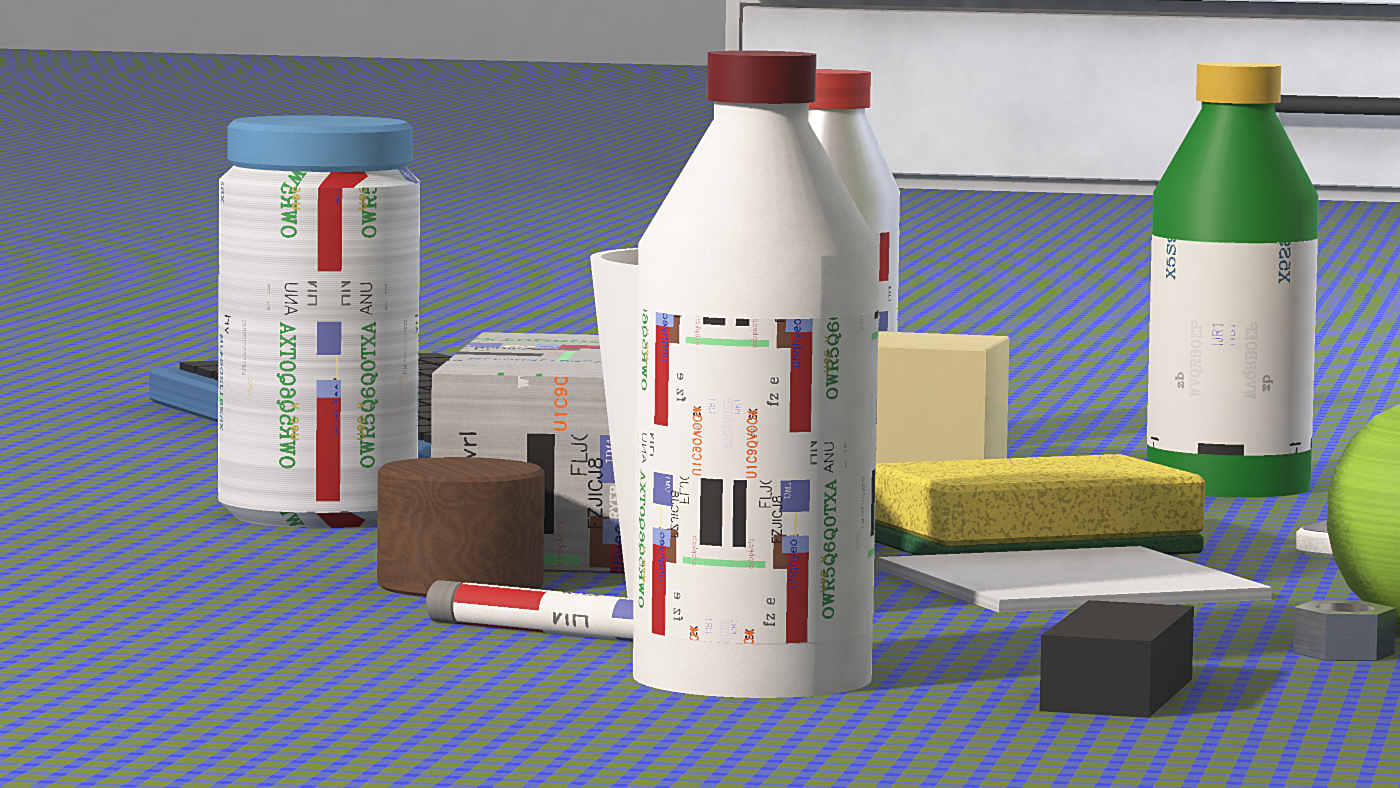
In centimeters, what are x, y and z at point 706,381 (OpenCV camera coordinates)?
(0.2, -0.3, 144.2)

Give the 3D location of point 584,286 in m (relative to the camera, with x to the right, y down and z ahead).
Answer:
(-0.057, -0.053, 2.638)

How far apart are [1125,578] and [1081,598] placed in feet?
0.134

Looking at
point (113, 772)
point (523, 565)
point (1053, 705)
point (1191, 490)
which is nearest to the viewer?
point (113, 772)

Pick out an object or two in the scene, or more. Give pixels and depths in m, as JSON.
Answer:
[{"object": "nut", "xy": [1344, 630], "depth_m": 1.524}, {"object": "marker", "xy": [531, 610], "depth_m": 1.550}]

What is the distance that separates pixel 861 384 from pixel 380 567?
0.771 ft

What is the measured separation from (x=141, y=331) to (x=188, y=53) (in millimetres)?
2485

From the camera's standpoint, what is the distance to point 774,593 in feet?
4.742

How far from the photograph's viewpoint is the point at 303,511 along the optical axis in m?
1.760

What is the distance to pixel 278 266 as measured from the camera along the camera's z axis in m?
1.752

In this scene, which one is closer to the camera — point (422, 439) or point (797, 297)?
point (797, 297)

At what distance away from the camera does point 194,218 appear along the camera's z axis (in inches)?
118.69

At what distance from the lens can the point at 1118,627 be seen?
1.446 meters

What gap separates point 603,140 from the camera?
3.735 meters

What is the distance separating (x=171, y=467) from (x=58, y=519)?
5.60 inches

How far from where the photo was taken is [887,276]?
1953 millimetres

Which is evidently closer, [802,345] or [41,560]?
[802,345]

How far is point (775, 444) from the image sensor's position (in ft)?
4.727
